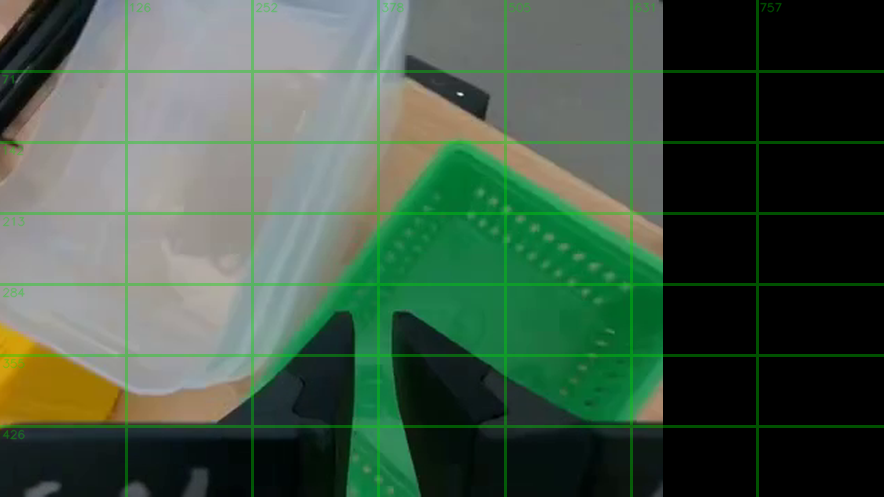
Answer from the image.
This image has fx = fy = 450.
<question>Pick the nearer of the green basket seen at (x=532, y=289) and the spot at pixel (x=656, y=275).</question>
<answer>the spot at pixel (x=656, y=275)</answer>
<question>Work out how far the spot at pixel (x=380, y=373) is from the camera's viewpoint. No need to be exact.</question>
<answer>22 centimetres</answer>
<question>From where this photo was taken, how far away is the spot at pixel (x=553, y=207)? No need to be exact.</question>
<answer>17 centimetres</answer>
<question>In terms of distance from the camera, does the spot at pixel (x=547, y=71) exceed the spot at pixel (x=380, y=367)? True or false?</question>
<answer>true</answer>
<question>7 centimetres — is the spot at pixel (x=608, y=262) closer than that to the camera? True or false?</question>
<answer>false</answer>
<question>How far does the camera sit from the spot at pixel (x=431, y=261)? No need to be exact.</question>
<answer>23 centimetres</answer>
